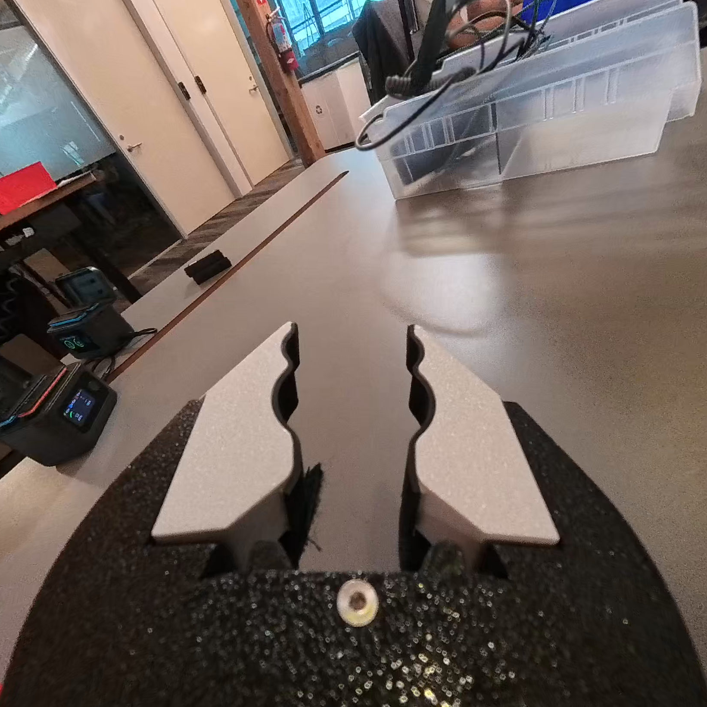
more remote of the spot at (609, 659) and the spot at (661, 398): the spot at (661, 398)
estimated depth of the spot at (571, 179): 13.3 in
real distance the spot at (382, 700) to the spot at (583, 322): 8.8 in
